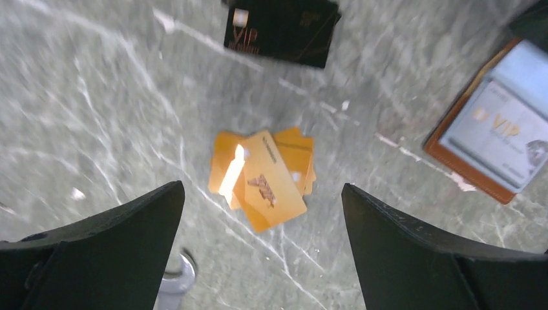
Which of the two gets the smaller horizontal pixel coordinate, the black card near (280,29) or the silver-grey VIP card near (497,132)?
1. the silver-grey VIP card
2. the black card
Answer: 2.
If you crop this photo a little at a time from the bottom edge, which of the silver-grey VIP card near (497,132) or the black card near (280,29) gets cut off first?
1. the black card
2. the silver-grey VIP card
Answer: 2.
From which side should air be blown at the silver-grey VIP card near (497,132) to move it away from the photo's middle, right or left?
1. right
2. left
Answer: 2.
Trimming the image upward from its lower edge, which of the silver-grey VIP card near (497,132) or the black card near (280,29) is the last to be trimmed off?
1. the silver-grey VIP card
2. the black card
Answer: 2.
